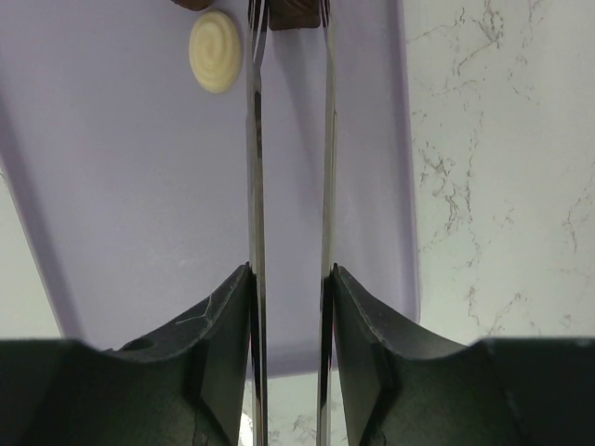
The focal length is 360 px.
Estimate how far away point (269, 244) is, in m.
0.22
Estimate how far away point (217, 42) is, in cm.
18.1
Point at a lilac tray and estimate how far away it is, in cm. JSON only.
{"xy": [125, 158], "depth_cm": 20.5}
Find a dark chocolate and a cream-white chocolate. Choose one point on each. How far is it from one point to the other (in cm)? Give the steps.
Dark chocolate: at (290, 14), depth ≈ 18.0 cm
Cream-white chocolate: at (216, 48), depth ≈ 18.2 cm
Gap across the image ≈ 4.1 cm
Depth gap = 18.2 - 18.0 = 0.2 cm
Total distance = √(gap across the image² + depth gap²) = √(4.1² + 0.2²) = 4.1 cm
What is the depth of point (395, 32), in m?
0.19
